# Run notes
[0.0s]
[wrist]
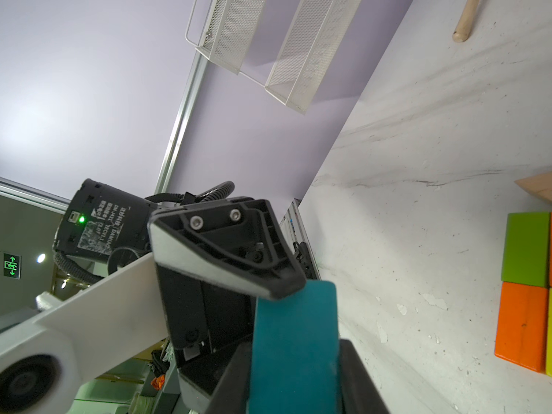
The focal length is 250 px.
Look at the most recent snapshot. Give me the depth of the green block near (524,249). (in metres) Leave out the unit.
0.214
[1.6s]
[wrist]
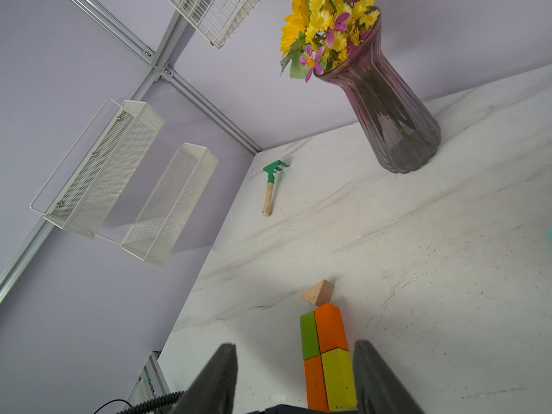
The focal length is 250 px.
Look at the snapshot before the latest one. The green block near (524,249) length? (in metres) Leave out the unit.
0.060
